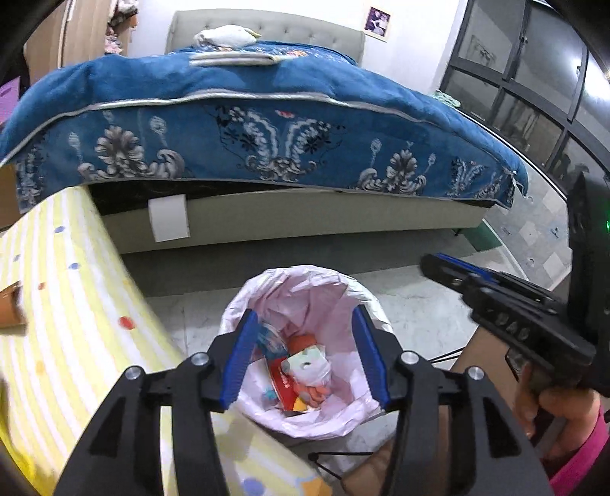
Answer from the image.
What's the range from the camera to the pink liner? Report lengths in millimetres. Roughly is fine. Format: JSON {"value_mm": 405}
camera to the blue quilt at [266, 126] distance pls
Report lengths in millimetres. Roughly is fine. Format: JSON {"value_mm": 350}
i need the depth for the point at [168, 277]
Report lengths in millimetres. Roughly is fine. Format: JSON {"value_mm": 616}
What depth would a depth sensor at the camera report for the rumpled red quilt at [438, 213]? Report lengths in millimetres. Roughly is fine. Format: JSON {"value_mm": null}
